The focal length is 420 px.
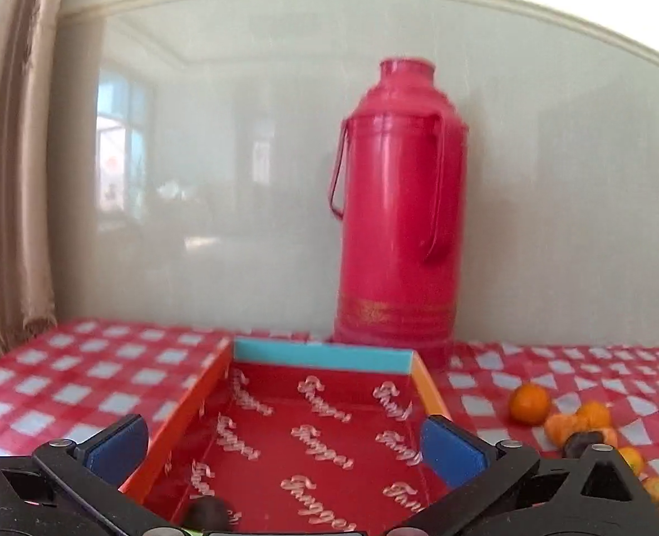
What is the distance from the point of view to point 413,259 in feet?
1.42

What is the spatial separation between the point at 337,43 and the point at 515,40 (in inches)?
11.15

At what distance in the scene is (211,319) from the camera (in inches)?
23.85

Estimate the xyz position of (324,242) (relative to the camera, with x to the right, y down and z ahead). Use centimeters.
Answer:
(-0.6, -3.6, 58.9)

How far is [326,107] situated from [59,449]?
562 millimetres

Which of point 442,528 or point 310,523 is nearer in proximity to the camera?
point 442,528

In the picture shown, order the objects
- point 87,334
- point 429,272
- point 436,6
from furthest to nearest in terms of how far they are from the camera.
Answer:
point 436,6 → point 87,334 → point 429,272

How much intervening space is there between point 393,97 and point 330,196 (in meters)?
0.16

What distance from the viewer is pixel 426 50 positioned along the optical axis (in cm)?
55.0

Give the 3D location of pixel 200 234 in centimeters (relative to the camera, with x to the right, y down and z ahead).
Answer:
(-18.8, -5.1, 59.2)

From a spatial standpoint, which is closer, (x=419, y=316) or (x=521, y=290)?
(x=419, y=316)

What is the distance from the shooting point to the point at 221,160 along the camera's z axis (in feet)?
1.90

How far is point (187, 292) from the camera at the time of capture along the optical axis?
1.975 feet

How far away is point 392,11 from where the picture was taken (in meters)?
0.54

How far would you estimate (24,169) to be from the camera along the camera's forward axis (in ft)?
1.64

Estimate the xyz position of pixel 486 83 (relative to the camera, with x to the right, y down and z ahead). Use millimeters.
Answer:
(239, -280, 554)

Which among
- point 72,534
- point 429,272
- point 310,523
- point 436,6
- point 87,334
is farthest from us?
point 436,6

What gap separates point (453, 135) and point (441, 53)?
26.4 cm

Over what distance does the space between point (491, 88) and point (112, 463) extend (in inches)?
25.30

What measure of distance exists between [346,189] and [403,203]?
3.11 inches

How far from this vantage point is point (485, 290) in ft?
1.94

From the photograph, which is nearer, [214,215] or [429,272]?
[429,272]

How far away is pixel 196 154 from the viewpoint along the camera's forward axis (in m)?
0.58
